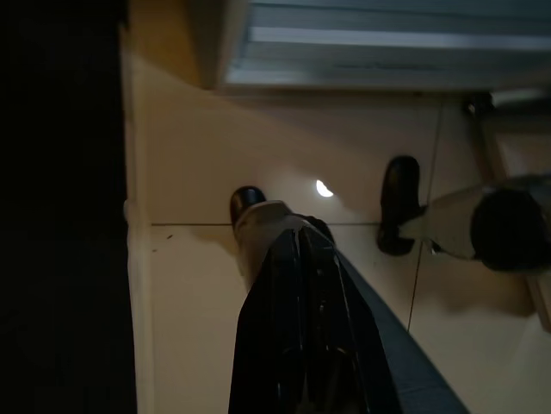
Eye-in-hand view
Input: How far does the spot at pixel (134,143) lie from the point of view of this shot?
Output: 580 millimetres
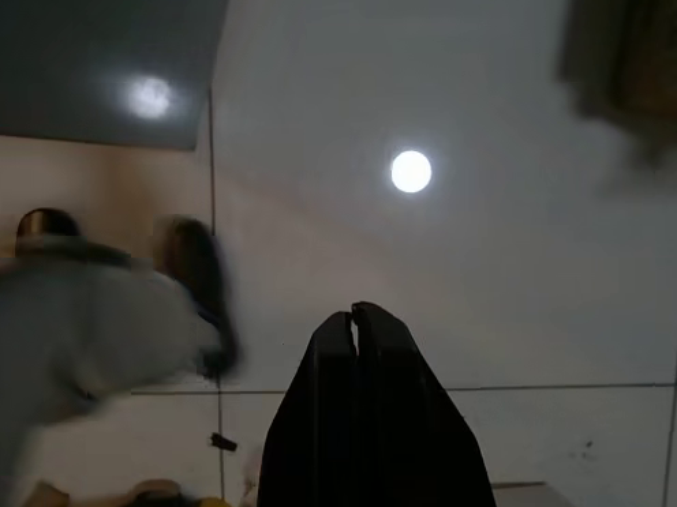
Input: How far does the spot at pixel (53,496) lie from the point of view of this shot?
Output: 669 millimetres
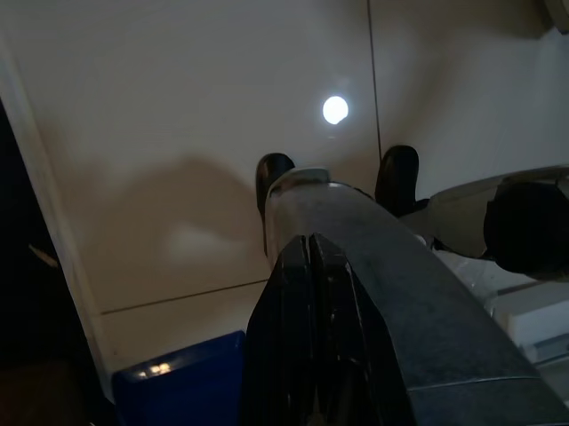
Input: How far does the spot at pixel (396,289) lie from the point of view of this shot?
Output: 119 millimetres
